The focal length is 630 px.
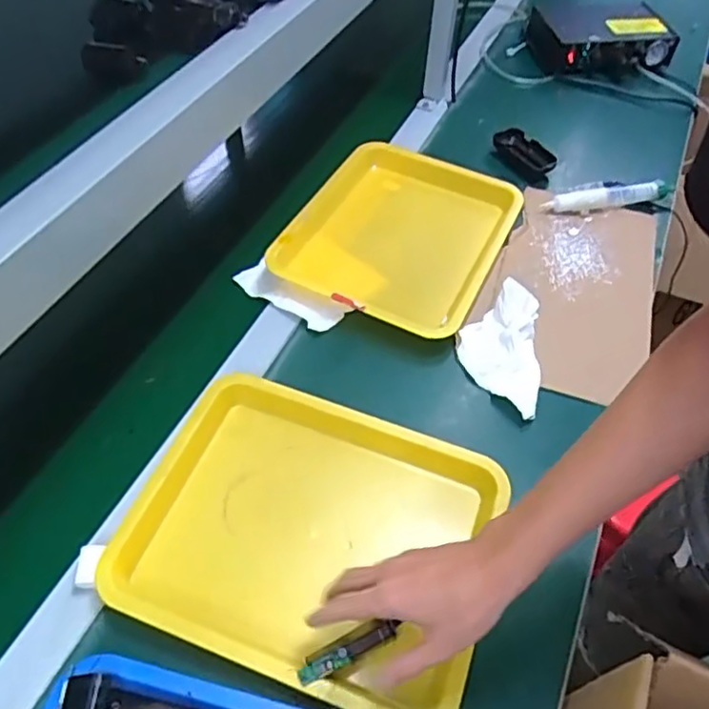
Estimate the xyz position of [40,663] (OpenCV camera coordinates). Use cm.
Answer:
(-27.5, 27.0, 55.0)

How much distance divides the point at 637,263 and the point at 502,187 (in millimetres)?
219

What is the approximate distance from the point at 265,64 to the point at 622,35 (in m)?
0.86

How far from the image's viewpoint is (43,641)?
556 millimetres

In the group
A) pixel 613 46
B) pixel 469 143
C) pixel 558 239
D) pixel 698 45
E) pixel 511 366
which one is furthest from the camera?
pixel 698 45

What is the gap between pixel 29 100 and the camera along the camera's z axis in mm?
742

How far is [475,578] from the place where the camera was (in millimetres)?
445

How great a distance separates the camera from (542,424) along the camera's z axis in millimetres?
692

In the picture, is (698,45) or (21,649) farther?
(698,45)

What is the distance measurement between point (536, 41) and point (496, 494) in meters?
0.98

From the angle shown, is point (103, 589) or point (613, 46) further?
point (613, 46)

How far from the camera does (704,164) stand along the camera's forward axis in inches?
13.74

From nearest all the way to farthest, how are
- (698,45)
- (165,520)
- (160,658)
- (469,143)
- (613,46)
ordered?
(160,658)
(165,520)
(469,143)
(613,46)
(698,45)

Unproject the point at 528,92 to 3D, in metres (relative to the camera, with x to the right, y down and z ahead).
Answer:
(0.318, -0.478, 1.151)

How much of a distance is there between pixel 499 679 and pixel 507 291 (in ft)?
1.39

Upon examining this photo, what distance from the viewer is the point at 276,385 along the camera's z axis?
2.277ft

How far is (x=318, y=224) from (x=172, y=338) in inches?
9.92

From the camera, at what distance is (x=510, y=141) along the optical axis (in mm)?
1010

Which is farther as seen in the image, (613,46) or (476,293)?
(613,46)

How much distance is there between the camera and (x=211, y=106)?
561 mm

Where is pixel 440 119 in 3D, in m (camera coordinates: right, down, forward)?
(0.145, -0.396, 1.062)

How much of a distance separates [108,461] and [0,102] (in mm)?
435

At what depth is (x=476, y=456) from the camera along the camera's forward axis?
648mm
